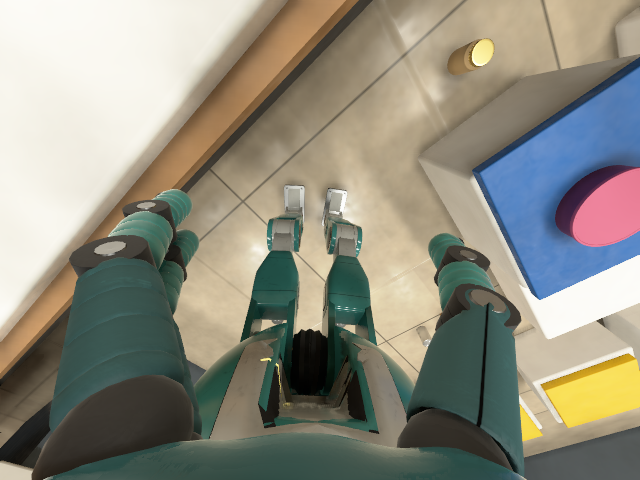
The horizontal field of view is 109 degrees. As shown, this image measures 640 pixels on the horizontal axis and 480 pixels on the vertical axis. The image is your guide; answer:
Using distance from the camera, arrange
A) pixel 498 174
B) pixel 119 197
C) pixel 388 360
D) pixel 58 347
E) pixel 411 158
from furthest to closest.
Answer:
pixel 58 347, pixel 411 158, pixel 498 174, pixel 388 360, pixel 119 197

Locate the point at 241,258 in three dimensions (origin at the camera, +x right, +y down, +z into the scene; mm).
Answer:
(-441, 104, 1278)

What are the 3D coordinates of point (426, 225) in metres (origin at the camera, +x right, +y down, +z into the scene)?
(0.560, -0.076, 1.195)

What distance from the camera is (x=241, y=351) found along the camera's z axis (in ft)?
1.043

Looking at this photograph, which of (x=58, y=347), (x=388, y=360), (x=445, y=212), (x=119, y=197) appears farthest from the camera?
(x=58, y=347)

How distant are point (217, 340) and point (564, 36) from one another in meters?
2.309

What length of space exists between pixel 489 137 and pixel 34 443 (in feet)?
7.671

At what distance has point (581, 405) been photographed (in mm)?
1424

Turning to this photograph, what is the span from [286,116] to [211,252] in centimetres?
80.5

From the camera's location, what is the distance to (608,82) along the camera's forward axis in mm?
535

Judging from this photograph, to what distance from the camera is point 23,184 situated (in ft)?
0.715

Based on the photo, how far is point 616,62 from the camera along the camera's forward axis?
1.975 feet

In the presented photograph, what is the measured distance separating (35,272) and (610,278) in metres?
1.810

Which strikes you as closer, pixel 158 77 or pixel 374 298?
pixel 158 77

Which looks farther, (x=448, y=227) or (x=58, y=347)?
(x=58, y=347)

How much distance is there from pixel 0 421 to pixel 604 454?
5835 millimetres

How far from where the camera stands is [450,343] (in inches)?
2.50

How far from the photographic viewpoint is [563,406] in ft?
4.683

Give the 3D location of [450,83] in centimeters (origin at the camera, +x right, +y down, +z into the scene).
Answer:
(51.7, -62.0, 90.0)

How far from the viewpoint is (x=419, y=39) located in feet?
2.740

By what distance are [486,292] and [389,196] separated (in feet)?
3.607

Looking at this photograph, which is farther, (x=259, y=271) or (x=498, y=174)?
(x=498, y=174)

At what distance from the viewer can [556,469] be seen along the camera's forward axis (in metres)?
2.417
